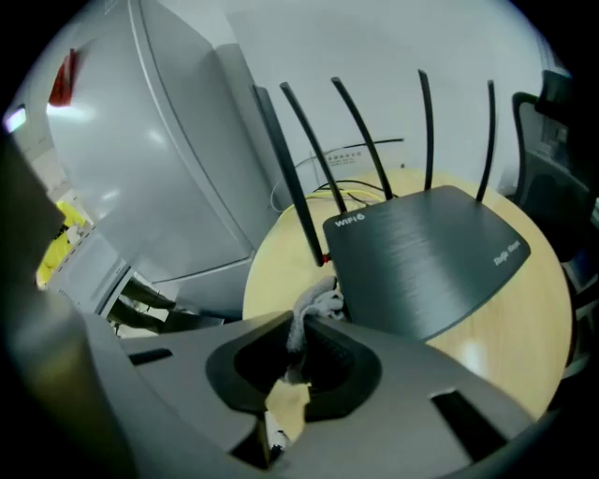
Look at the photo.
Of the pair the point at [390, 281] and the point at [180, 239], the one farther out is the point at [180, 239].
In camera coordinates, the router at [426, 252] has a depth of 4 in.
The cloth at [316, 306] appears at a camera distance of 4 in.
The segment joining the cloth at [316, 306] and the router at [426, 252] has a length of 5 in.
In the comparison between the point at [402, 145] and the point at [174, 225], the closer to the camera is the point at [174, 225].
